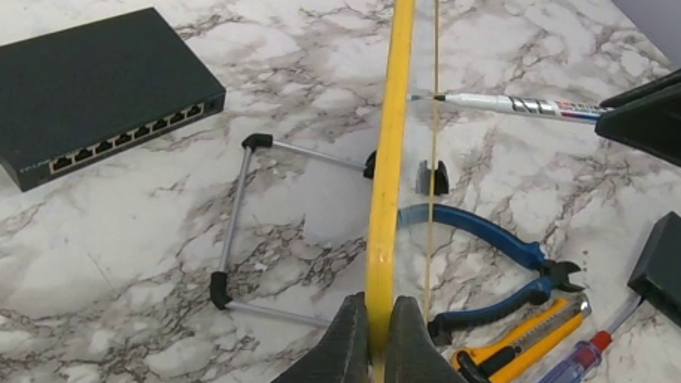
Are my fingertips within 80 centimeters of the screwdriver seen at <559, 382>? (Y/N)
Y
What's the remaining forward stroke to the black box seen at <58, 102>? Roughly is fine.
25 centimeters
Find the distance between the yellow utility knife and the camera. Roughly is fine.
43 centimeters
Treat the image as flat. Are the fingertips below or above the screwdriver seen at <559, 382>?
Above
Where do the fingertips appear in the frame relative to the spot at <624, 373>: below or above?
Above
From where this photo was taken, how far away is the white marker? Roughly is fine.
33 centimeters
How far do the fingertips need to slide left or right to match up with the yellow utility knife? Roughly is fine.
Right: 7 centimeters
